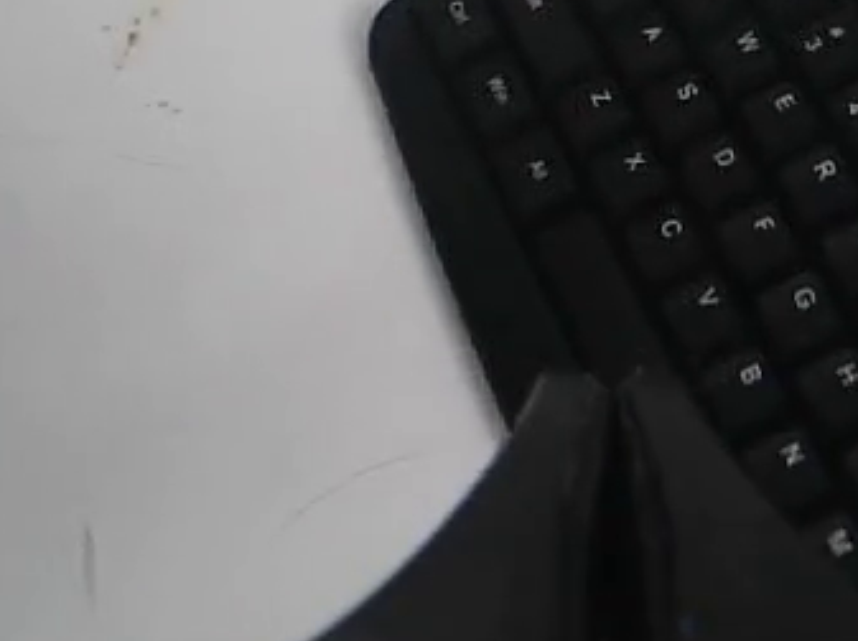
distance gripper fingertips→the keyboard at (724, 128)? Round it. 19 cm
